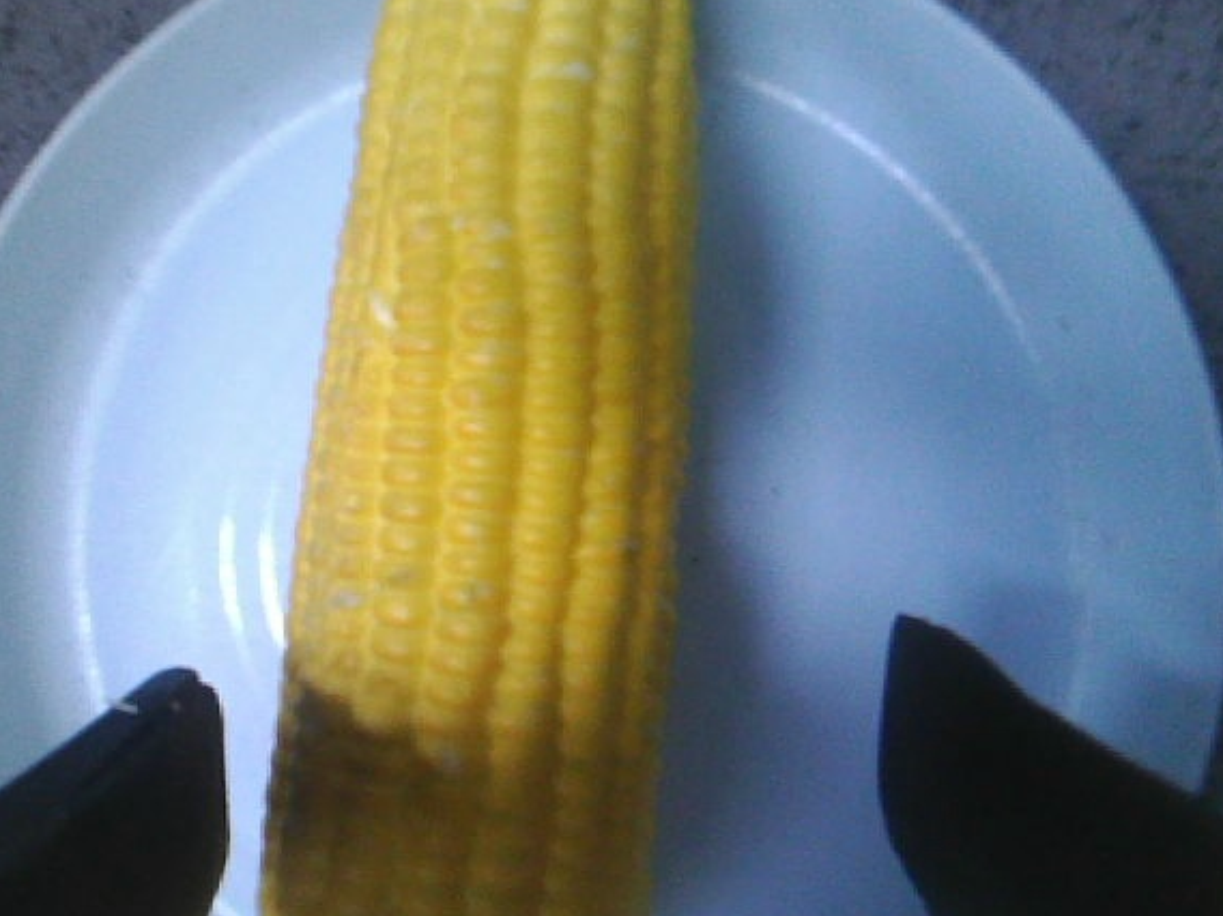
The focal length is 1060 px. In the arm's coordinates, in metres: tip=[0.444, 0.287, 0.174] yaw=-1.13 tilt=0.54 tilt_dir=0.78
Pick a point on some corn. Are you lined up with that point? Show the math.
Corn: pixel (456, 828)
Spot straight below the gripper: (566, 740)
Offset right in the image ≈ -0.011 m
Offset up in the image ≈ -0.008 m
Image right, in the arm's axes = (cos(yaw), sin(yaw)) = (cos(-1.13), sin(-1.13)) = (0.427, -0.904)
Image up, in the arm's axes = (-sin(yaw), cos(yaw)) = (0.904, 0.427)
Move = offset right · image right + offset up · image up = -0.011 · (0.427, -0.904) + (-0.008) · (0.904, 0.427) = (-0.012, 0.007) m
Target = tip + move = (0.444, 0.287) + (-0.012, 0.007) = (0.432, 0.294) m
Distance to move = √((-0.012)² + 0.007²) = 0.014 m
Lined up (within 0.02 m)? 0.014 < 0.02, so yes
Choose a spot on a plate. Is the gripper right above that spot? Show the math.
Plate: pixel (955, 411)
Spot straight below the gripper: (566, 740)
Offset right in the image ≈ 0.049 m
Offset up in the image ≈ 0.041 m
Image right, in the arm's axes = (cos(yaw), sin(yaw)) = (cos(-1.13), sin(-1.13)) = (0.427, -0.904)
Image up, in the arm's axes = (-sin(yaw), cos(yaw)) = (0.904, 0.427)
Move = offset right · image right + offset up · image up = 0.049 · (0.427, -0.904) + 0.041 · (0.904, 0.427) = (0.058, -0.027) m
Target = tip + move = (0.444, 0.287) + (0.058, -0.027) = (0.502, 0.260) m
Distance to move = √(0.058² + (-0.027)²) = 0.064 m
Lined up (within 0.02 m)? 0.064 ≥ 0.02, so no
